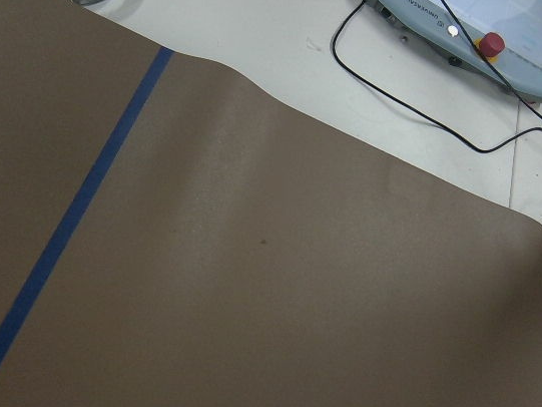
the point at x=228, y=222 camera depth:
0.324 metres.
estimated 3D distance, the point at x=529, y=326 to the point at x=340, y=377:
0.174 metres.
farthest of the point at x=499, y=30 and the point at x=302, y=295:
The point at x=499, y=30.
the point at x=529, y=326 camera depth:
0.369 metres.
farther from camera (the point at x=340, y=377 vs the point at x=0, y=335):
The point at x=340, y=377.
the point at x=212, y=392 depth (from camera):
0.282 metres.
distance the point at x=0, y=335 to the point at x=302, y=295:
0.181 metres.
